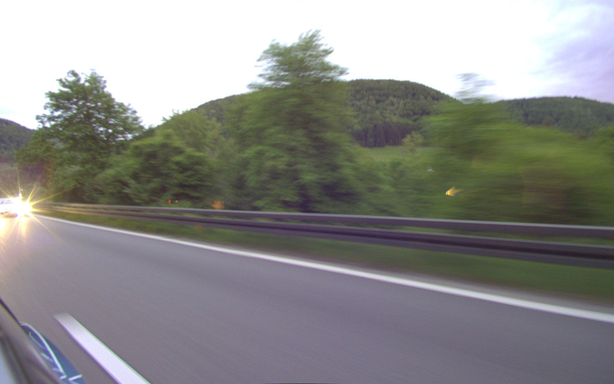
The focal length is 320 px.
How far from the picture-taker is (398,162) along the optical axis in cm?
7409

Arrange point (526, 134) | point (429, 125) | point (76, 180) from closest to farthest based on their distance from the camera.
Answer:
1. point (526, 134)
2. point (429, 125)
3. point (76, 180)

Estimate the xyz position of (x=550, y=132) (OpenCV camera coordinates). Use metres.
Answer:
(18.37, -4.18, 23.61)

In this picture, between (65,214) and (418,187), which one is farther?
(418,187)

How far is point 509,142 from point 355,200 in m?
13.6

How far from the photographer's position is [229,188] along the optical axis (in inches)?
1142

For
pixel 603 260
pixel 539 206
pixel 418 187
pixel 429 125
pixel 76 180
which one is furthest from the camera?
pixel 76 180

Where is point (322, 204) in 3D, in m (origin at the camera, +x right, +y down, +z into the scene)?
(1.75, 1.17, 27.51)

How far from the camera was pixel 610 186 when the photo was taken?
9.83m

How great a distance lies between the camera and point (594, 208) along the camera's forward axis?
9637mm

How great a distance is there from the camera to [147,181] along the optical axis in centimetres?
2468

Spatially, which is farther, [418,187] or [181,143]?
[418,187]

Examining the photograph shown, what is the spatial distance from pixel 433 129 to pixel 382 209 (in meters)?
11.8

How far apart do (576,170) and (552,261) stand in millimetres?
7480

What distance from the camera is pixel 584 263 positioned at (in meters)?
4.47

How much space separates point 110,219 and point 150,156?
9.35m

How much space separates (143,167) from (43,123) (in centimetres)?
1841

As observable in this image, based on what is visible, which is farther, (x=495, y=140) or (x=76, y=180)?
(x=76, y=180)

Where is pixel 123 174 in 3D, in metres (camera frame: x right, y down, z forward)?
(-14.78, -1.34, 26.35)

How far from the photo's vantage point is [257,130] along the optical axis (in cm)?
2628

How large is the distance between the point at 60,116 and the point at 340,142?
1212 inches

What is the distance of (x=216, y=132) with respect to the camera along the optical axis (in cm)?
6167

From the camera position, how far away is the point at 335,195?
85.1 ft
